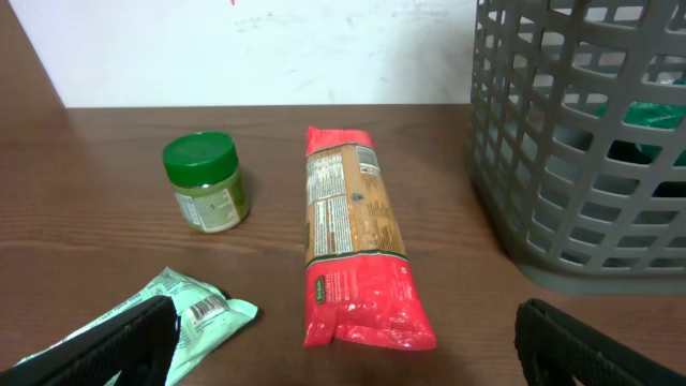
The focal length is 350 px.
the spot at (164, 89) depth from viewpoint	61.1 centimetres
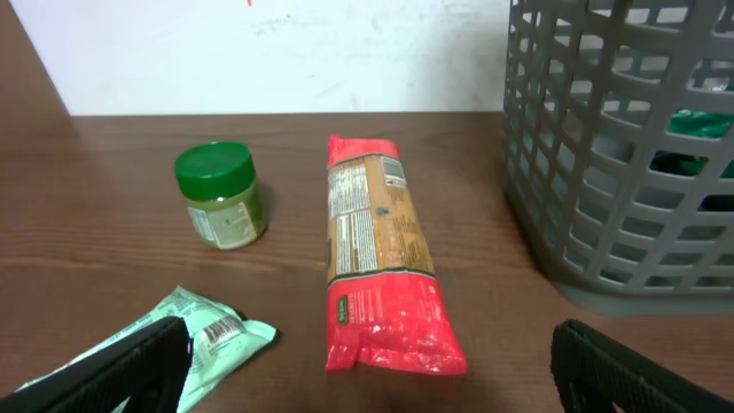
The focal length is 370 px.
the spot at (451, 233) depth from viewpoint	36.5 centimetres
